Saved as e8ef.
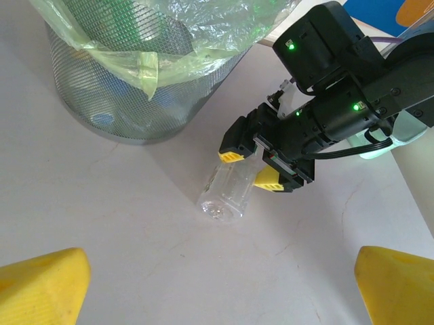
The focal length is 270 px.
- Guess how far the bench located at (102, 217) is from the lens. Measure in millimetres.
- 326 mm
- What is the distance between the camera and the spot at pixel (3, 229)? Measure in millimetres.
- 277 mm
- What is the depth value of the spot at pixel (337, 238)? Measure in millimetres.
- 488 mm
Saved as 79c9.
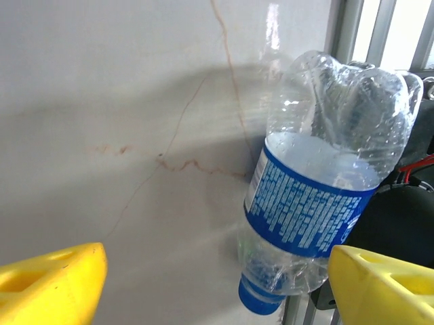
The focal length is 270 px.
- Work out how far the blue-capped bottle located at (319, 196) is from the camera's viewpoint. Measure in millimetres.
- 110 mm
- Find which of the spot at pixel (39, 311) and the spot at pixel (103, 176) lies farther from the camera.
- the spot at pixel (103, 176)
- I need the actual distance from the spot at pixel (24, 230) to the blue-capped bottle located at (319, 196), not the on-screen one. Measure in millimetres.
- 165 mm
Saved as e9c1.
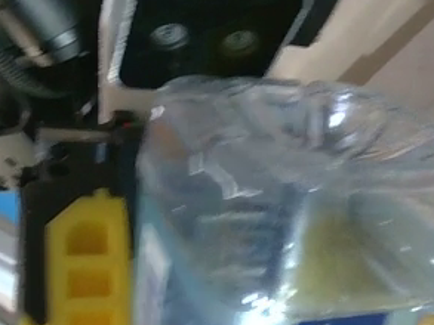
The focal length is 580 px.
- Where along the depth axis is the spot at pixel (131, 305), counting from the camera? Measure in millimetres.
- 131 mm
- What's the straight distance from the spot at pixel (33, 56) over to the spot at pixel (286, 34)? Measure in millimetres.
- 116 mm
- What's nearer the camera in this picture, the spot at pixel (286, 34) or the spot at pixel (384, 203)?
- the spot at pixel (384, 203)
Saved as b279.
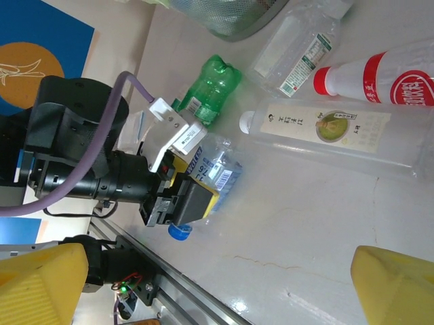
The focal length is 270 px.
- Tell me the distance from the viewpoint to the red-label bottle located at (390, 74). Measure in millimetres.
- 217 mm
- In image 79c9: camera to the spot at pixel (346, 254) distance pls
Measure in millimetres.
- 85 mm
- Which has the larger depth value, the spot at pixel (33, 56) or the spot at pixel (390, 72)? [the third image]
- the spot at pixel (390, 72)
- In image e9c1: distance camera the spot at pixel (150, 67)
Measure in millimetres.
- 155 mm
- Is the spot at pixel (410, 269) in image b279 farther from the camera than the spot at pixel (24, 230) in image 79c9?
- no
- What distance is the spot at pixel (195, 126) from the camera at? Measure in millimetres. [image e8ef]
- 452 mm
